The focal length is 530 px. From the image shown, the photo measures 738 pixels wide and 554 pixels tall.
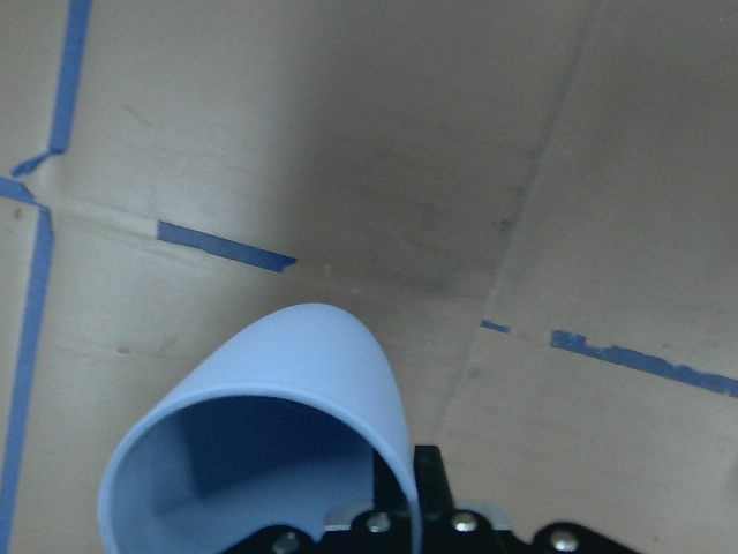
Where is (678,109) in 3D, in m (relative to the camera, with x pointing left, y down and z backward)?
(-0.153, -0.084, -0.267)

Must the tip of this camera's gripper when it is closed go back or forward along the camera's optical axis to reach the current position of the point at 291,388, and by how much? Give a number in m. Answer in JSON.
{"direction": "back", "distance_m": 0.030}

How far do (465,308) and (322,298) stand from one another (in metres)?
0.08

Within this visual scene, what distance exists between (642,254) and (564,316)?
0.173ft

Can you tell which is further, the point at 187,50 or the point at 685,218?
the point at 685,218

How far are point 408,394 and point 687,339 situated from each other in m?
0.16

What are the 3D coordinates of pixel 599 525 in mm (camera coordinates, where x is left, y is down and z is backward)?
(-141, 156, -333)

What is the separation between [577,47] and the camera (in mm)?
259

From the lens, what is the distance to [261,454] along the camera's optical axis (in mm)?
204

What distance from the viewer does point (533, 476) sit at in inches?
12.72

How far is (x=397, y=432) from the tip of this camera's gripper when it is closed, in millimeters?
20

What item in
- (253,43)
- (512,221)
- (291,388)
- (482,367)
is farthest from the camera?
(482,367)

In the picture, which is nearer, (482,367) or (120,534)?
(120,534)

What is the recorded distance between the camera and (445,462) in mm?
320

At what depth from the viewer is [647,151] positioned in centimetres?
27.3

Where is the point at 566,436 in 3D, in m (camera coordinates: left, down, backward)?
(-0.114, 0.095, -0.316)

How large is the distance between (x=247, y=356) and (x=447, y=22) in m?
0.19

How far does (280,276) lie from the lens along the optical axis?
0.29m

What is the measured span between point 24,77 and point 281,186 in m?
0.14

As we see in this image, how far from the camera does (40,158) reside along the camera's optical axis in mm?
271

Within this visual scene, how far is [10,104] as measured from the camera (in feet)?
0.87

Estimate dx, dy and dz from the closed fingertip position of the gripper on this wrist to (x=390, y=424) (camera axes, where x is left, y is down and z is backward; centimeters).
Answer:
(0.7, -1.8, 1.3)

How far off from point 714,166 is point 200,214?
0.27 m

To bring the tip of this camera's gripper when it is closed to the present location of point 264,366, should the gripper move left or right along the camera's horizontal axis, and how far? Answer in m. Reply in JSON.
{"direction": "left", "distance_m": 0.041}

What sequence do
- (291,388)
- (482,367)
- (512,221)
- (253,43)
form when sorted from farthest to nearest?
(482,367), (512,221), (253,43), (291,388)

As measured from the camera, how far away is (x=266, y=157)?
0.27m

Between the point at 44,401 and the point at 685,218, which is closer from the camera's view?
the point at 685,218
